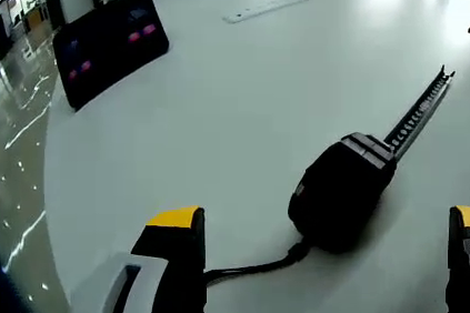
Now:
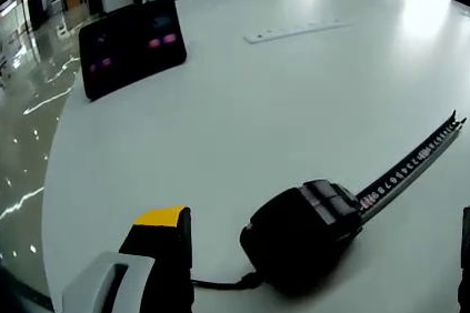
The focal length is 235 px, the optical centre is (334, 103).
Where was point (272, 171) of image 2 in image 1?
[286, 141]
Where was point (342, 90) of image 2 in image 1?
[333, 56]
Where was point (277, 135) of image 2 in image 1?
[282, 107]
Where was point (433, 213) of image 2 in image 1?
[442, 159]
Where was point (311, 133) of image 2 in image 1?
[314, 100]
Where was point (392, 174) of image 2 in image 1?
[402, 127]
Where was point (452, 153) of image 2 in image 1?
[446, 104]
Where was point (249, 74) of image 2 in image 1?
[237, 53]
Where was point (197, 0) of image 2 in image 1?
out of view
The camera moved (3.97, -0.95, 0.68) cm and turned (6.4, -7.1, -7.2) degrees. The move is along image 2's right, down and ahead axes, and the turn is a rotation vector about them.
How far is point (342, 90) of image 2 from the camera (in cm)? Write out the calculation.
Same point in image 1: (333, 56)
Lens distortion: small
With the camera's turn undone = (333, 56) rotated by (-6.4, 7.1, 7.2) degrees = (366, 85)
Disparity in x = 366 - 342 = 24 px
Pixels from centre = 366 - 334 = 32 px
Depth = (focal length · move right - pixels from centre · move ahead) / disparity = (235 · 3.97 - 32 · 0.68) / 24 = (932.95 - 21.76) / 24 = 911.19 / 24 = 38.0 cm
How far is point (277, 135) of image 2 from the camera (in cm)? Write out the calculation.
Same point in image 1: (282, 107)
Lens distortion: small
With the camera's turn undone = (282, 107) rotated by (-6.4, 7.1, 7.2) degrees = (310, 128)
Disparity in x = 310 - 277 = 33 px
Pixels from centre = 310 - 334 = -24 px
Depth = (focal length · move right - pixels from centre · move ahead) / disparity = (235 · 3.97 - (-24) · 0.68) / 33 = (932.95 - (-16.32)) / 33 = 949.27 / 33 = 28.8 cm
